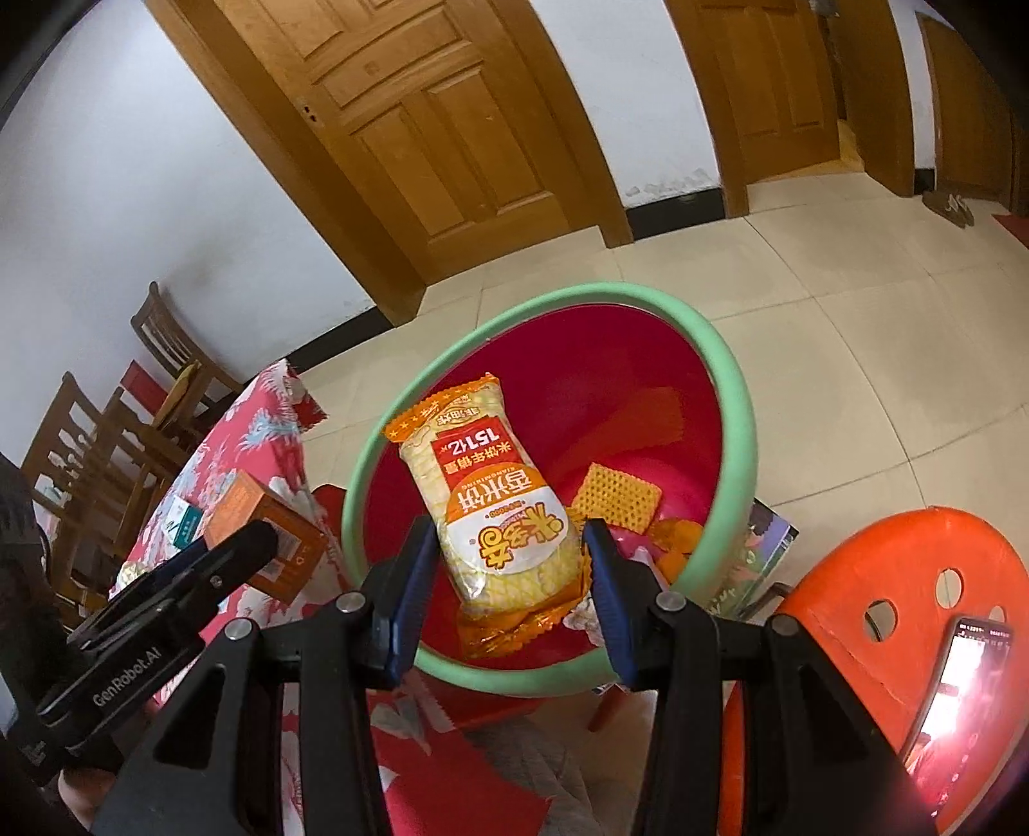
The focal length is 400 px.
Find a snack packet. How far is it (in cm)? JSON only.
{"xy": [516, 558], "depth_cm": 10.4}
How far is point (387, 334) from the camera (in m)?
1.544
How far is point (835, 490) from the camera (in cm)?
53.2
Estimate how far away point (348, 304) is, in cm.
146.6
